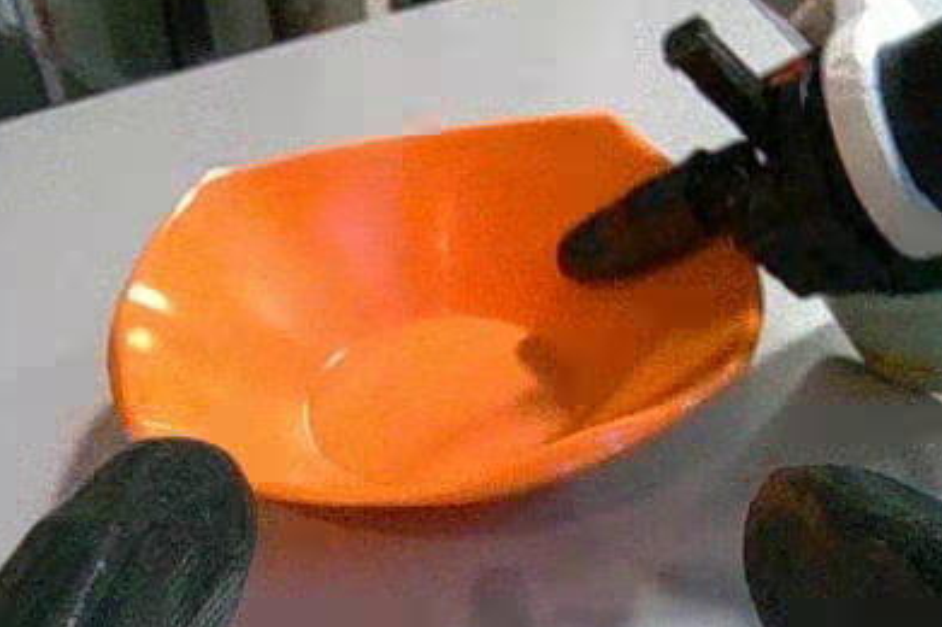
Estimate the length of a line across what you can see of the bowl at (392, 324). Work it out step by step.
True size ≈ 19.4 cm
Edge pixels: (108, 363), (758, 276)
Apparent size = sqrt((758 - 108)^2 + (363 - 276)^2) = 656 px
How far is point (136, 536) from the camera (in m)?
0.076
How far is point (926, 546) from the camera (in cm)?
7.5
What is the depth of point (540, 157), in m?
0.353
